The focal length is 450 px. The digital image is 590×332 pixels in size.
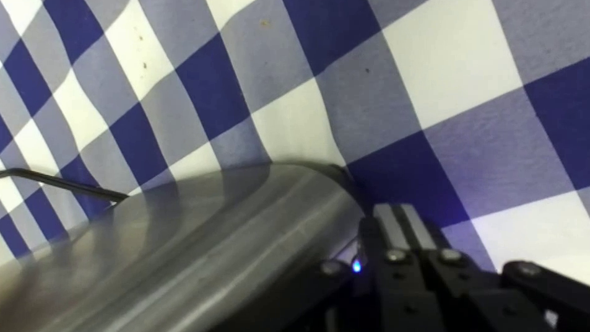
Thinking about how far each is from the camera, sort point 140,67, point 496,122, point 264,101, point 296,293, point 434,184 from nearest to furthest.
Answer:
point 296,293, point 496,122, point 434,184, point 264,101, point 140,67

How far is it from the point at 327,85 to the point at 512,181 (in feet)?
0.301

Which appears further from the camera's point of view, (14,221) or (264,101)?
(14,221)

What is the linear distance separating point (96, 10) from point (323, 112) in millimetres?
163

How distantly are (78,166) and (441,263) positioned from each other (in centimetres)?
31.0

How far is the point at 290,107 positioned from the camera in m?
0.231

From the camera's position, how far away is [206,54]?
249 mm

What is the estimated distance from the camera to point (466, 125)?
0.610 ft

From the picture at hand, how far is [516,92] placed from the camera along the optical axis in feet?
0.563

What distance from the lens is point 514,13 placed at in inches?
6.46

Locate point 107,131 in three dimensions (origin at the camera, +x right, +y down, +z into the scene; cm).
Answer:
(-12.9, -2.3, 31.9)

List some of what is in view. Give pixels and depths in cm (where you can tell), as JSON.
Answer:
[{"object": "tablecloth", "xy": [458, 54], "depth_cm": 17.9}, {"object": "toaster", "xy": [161, 283]}, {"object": "small blue light", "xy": [356, 266]}, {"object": "thin dark cord", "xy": [62, 183]}]

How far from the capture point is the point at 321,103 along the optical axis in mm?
220

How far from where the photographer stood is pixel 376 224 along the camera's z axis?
15.4 cm

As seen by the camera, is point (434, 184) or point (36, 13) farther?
point (36, 13)

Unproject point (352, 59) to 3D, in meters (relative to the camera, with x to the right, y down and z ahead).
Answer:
(0.026, -0.048, 0.204)

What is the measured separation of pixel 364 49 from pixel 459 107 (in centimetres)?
4.8

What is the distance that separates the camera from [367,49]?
199mm
